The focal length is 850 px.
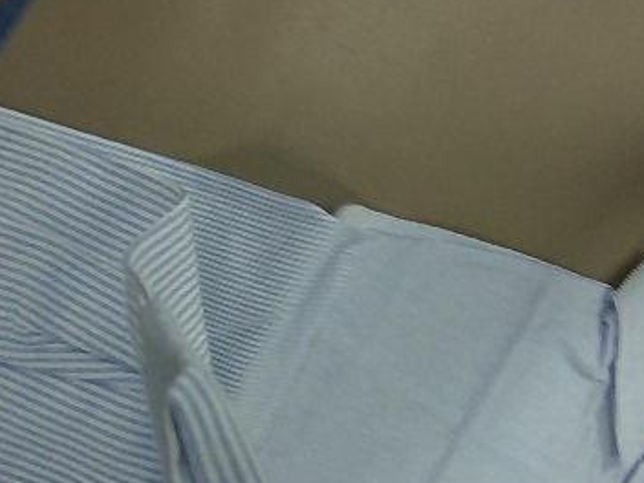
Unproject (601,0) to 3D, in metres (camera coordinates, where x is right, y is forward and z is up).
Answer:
(0.142, 0.444, 0.123)

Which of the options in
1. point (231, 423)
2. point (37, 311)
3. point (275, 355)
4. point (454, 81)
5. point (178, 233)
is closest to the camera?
point (231, 423)

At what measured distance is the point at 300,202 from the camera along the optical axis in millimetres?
364

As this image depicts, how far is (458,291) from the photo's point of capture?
42.0 centimetres

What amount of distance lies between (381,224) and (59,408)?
16.2cm

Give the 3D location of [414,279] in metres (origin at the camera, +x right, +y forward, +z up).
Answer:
(0.044, 0.405, -0.018)

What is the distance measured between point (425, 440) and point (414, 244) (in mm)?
99

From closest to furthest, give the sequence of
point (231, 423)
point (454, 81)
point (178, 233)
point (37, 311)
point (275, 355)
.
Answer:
point (231, 423), point (178, 233), point (37, 311), point (275, 355), point (454, 81)

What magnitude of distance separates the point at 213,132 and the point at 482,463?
0.748ft

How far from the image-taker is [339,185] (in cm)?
37.5

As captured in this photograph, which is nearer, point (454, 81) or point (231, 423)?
point (231, 423)

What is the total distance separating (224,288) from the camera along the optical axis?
1.147 feet

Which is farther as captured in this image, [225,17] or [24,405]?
[225,17]

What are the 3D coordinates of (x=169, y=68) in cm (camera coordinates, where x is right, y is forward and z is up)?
(-5.9, 32.7, 6.6)

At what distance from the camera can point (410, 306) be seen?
405mm

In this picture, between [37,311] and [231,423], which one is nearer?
[231,423]

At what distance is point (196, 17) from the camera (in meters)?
0.33

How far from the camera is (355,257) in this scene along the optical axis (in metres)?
0.38

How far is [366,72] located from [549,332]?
17.8 cm

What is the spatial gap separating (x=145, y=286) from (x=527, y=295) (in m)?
0.24

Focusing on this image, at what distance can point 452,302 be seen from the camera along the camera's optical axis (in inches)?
16.49

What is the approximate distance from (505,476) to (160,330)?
273mm

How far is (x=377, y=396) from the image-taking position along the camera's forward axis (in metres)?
0.40
